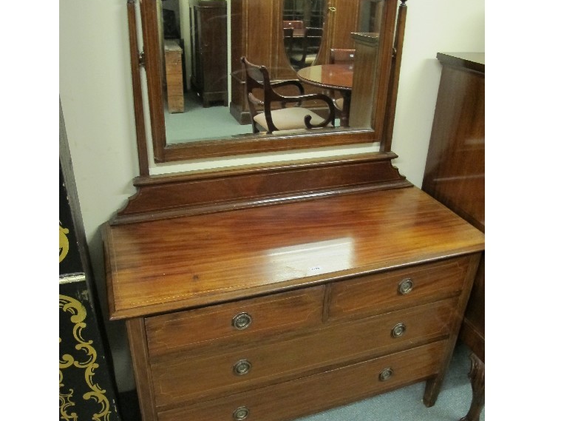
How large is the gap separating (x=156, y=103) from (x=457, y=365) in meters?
1.65

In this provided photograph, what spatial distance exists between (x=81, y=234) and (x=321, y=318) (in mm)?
703

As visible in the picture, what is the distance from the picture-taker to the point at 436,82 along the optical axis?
1.61m

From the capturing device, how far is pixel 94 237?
1.41 m

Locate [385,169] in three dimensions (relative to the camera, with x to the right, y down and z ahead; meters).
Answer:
(0.38, -0.15, 1.65)

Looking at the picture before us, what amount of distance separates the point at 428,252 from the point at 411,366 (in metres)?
0.49

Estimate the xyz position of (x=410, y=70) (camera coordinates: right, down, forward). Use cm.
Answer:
(44, -47, 156)

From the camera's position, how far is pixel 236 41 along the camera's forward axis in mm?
1292

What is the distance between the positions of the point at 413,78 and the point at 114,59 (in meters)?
0.97

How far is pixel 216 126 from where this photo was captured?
4.53ft

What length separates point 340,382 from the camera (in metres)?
1.47

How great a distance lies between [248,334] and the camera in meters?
1.21

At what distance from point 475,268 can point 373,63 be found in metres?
0.73

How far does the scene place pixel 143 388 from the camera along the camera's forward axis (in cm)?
119

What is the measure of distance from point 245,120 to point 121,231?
503 mm

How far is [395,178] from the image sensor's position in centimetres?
169

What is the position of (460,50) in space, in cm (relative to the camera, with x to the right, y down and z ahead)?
(62, -55, 158)

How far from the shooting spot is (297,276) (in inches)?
46.4

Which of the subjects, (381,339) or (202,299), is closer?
(202,299)

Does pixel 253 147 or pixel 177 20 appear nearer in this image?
pixel 177 20
